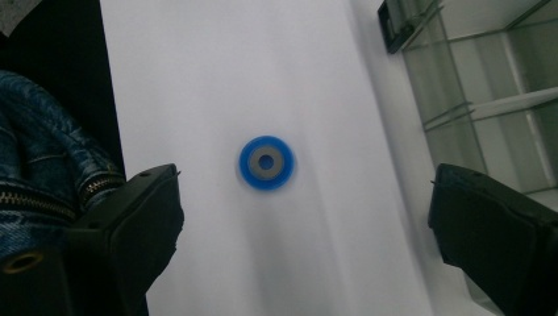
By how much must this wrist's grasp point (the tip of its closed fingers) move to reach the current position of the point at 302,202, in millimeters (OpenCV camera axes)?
(4, 18, 45)

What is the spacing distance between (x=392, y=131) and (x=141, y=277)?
144 mm

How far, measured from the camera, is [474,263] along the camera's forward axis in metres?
0.070

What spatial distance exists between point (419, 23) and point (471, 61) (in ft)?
0.182

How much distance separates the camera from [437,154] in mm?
152

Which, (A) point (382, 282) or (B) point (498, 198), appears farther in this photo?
(A) point (382, 282)

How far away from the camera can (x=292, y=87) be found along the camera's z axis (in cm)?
16.5

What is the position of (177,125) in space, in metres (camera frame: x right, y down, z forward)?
(-0.058, -0.018, 0.162)

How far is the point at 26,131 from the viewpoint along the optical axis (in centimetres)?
20.7

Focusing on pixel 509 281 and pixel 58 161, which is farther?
pixel 58 161

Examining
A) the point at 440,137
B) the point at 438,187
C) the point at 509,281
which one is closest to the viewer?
the point at 509,281

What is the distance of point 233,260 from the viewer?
6.04 inches

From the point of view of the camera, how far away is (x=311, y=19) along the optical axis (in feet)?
0.559

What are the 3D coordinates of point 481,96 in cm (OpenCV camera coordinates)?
(11.7, -3.5, 16.4)

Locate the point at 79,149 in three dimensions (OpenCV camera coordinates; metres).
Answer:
(-0.144, -0.006, 0.206)

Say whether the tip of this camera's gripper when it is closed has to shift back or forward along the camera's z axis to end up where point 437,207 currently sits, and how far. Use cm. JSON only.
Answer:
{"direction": "back", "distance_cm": 2.9}

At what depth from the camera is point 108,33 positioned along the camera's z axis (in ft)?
0.553

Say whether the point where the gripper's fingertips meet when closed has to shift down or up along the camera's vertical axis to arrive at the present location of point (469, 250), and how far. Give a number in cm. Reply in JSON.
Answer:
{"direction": "down", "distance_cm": 1.7}

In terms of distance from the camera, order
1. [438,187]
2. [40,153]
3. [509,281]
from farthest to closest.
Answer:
[40,153] → [438,187] → [509,281]

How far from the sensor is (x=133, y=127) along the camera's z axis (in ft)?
0.531

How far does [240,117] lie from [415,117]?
100mm

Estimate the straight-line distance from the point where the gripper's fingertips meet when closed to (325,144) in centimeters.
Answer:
5.4

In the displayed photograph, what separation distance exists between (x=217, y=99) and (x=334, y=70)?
7.0 centimetres

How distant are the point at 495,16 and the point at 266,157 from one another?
14.0 cm

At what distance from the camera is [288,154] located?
15.3 centimetres

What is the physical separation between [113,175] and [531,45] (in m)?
0.272
